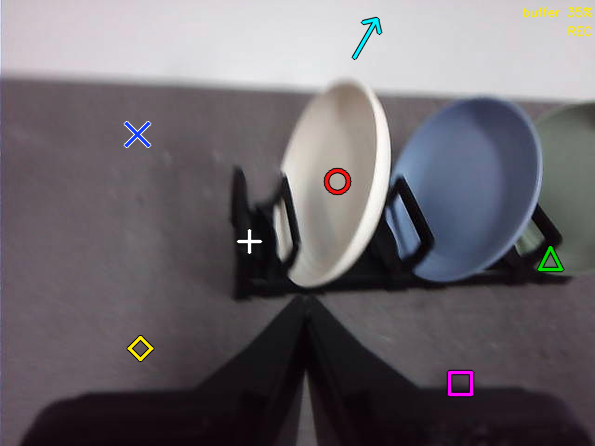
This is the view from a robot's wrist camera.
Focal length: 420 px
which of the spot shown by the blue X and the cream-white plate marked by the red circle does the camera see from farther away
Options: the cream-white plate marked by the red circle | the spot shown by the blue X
the spot shown by the blue X
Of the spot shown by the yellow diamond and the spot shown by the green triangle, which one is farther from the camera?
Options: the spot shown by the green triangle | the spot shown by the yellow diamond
the spot shown by the green triangle
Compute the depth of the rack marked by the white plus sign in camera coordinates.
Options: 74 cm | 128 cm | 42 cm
42 cm
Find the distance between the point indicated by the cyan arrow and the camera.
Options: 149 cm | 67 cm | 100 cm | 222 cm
67 cm
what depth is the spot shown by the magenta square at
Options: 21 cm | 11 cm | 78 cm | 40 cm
40 cm
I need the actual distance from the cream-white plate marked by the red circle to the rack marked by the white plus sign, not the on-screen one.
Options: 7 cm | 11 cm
11 cm
